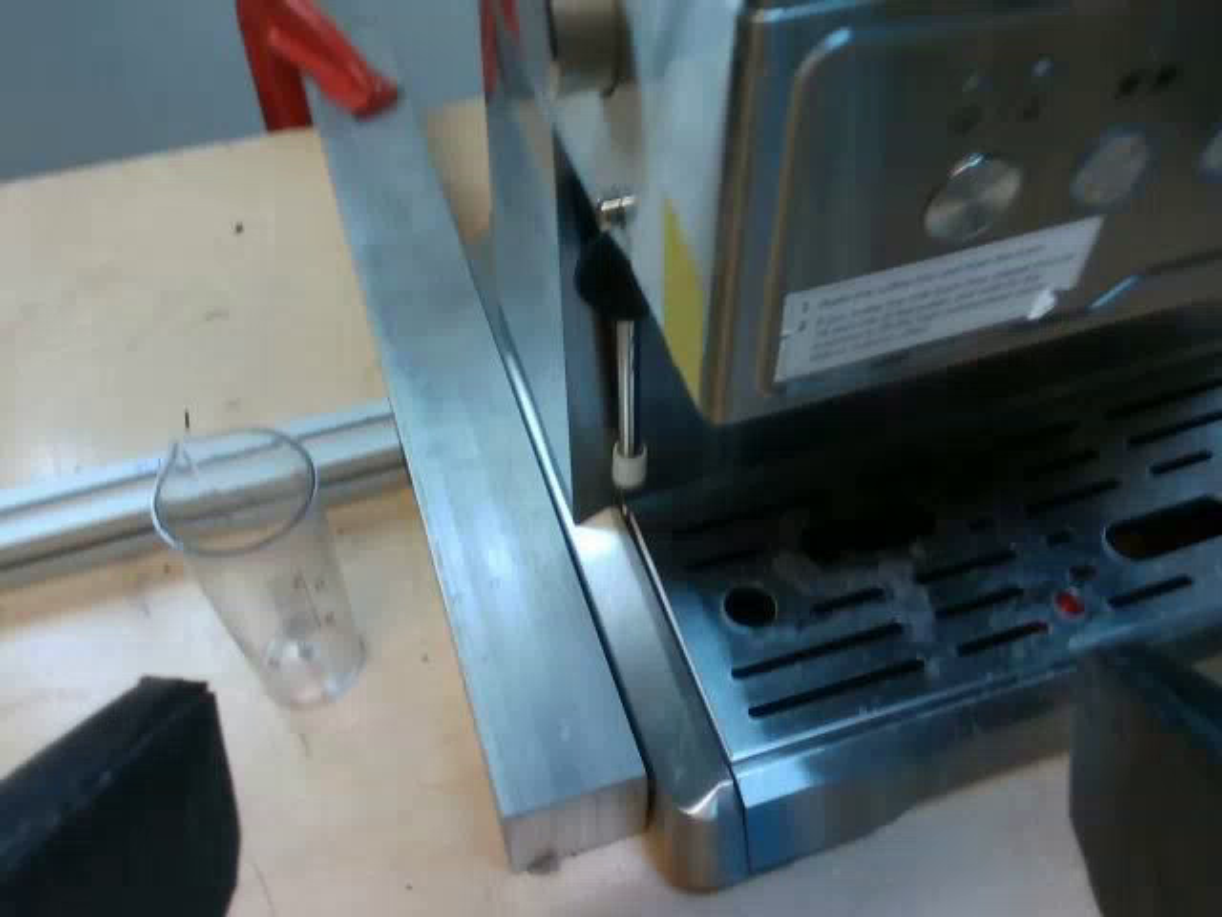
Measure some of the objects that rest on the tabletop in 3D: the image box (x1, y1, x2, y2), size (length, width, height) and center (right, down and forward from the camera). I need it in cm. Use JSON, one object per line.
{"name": "clear plastic beaker", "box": [151, 430, 365, 707], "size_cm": [5.1, 5.0, 11.5], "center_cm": [-12.3, 4.6, 42.9]}

